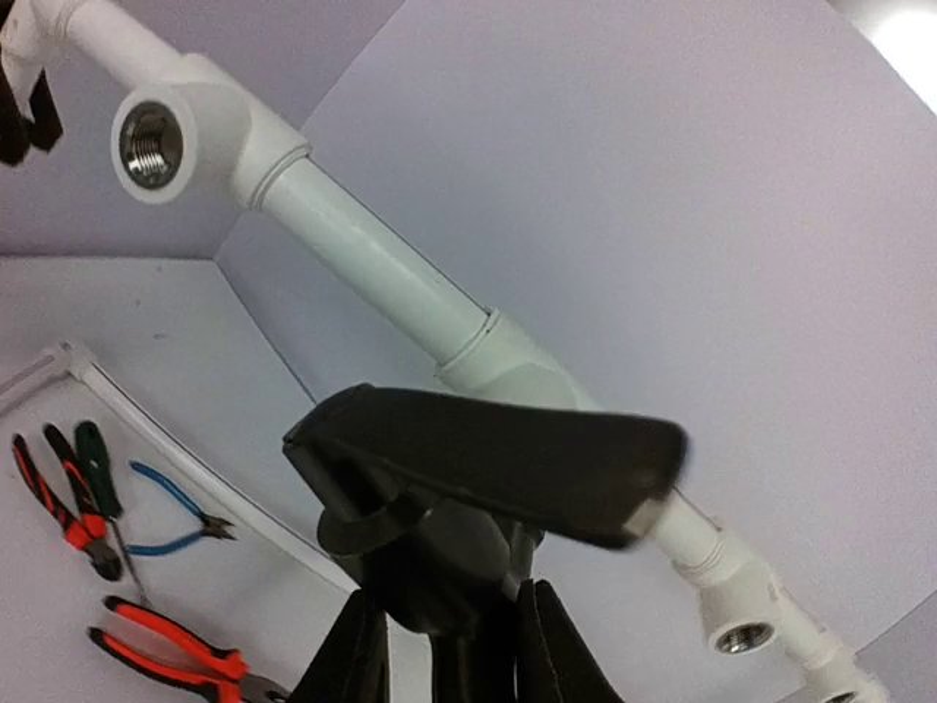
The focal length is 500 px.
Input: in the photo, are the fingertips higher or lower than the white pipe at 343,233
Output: lower
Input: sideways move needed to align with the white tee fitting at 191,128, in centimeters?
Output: 7.5 centimeters to the left
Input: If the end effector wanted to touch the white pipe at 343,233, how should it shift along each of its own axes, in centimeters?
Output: 3.5 centimeters to the left; 5.3 centimeters up; 9.9 centimeters forward
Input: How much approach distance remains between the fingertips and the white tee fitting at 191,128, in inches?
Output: approx. 3.0 inches
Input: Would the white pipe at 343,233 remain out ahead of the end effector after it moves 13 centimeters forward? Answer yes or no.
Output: no
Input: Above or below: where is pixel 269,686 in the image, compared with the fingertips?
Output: below
